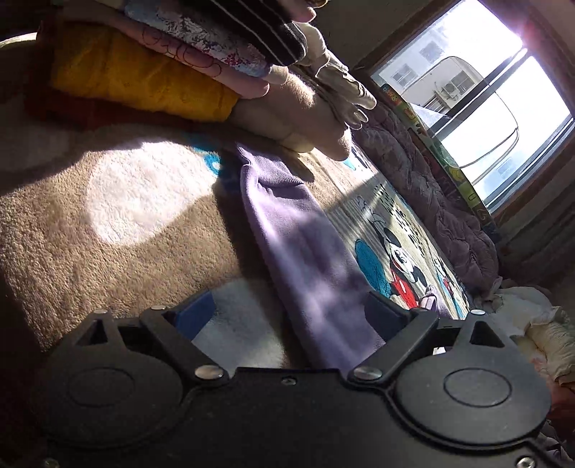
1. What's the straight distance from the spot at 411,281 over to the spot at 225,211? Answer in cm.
About 39.7 centimeters apart.
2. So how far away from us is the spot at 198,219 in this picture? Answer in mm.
Looks like 174 millimeters.
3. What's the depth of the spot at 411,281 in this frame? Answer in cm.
Maybe 46.0 centimeters.
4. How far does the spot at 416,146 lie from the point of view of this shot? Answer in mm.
The camera is 1567 millimeters from the spot at 416,146.
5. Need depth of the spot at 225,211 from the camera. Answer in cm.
The spot at 225,211 sits about 19.8 centimeters away.
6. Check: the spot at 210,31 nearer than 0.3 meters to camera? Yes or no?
Yes.
